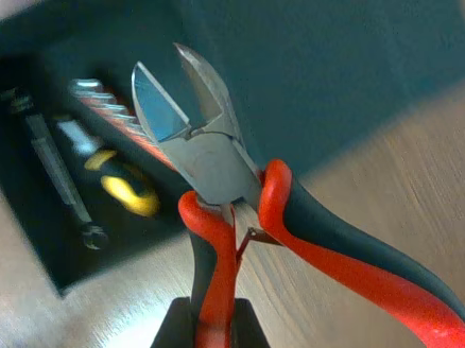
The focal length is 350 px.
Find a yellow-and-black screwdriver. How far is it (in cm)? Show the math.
Pixel: (123, 180)
Edges: (56, 123), (157, 211)
Span in pixels = √((157 − 56)² + (211 − 123)²) = 134 px
Actual span ≈ 12.5 cm
Distance from the camera = focal length × actual span / span in pixels = 350 × 12.5 / 134 = 32.6 cm
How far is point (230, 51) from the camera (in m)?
0.318
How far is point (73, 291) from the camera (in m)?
0.354
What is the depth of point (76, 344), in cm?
36.3
